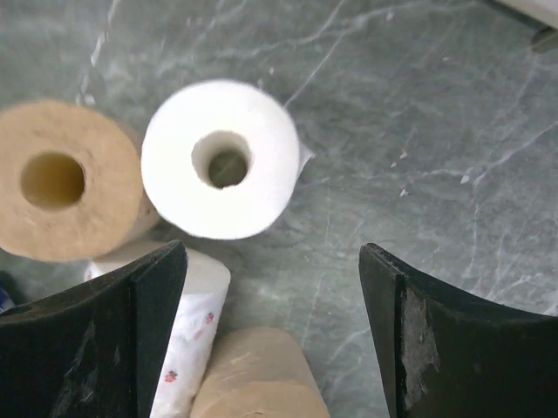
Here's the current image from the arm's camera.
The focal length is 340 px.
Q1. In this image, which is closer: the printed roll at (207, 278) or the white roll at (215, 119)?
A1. The white roll.

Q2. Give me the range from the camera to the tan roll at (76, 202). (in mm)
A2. About 246 mm.

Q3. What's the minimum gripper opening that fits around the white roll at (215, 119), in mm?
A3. About 106 mm.

